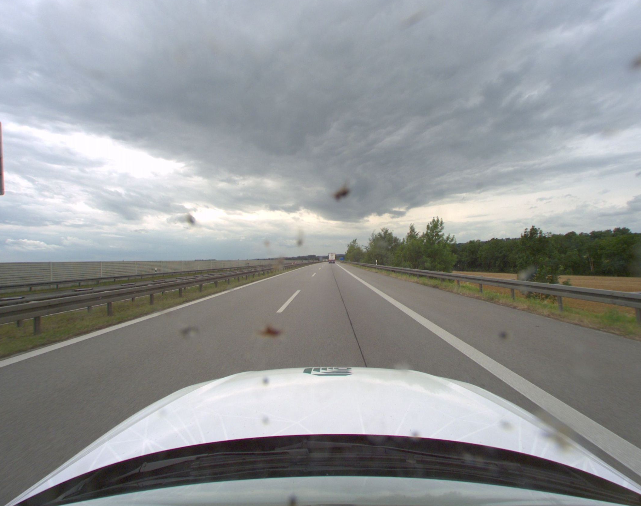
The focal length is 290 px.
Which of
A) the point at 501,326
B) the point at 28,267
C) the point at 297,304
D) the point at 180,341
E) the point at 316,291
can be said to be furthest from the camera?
the point at 28,267

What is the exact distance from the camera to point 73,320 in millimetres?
7551

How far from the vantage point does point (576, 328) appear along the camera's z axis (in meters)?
5.96

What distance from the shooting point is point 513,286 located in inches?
371

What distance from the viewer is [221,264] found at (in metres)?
58.0

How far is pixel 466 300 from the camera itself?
10057 mm

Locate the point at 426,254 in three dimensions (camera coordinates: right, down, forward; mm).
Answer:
(12338, 212, 34045)

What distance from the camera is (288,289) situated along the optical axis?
14999 millimetres

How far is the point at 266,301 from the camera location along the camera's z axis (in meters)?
10.7

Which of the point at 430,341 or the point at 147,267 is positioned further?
the point at 147,267

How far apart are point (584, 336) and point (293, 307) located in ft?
22.6

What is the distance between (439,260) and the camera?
3314cm

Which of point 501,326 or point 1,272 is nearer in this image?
point 501,326

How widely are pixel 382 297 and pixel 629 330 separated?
673 cm

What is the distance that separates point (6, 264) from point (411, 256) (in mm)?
36418

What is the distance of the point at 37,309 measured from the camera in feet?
19.6

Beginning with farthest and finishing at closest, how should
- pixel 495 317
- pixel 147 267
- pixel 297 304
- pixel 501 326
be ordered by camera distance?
pixel 147 267 → pixel 297 304 → pixel 495 317 → pixel 501 326

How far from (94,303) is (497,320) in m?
9.74

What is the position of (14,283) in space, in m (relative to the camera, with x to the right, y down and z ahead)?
(-21.59, 2.15, 21.01)

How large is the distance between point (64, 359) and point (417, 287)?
13.3 metres

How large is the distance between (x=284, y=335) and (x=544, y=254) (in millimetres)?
19806

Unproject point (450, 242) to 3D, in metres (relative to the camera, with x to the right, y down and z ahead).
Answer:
(14.71, -1.17, 33.03)

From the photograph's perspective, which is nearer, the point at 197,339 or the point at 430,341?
the point at 430,341
